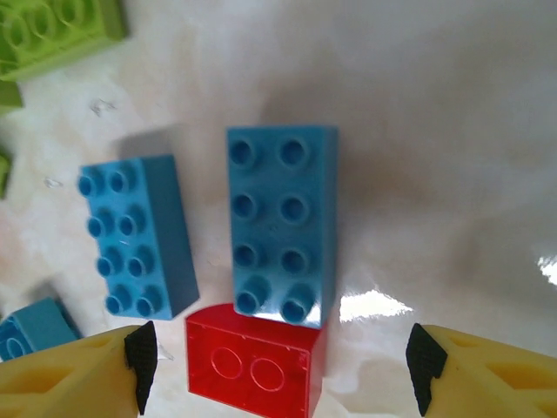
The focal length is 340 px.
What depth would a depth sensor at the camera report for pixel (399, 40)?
0.100 meters

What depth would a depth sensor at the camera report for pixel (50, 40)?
0.137 meters

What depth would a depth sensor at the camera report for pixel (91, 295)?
0.175 meters

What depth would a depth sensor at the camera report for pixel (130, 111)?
0.141 meters

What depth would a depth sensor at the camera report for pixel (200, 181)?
0.136 meters

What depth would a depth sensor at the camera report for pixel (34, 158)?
0.169 meters

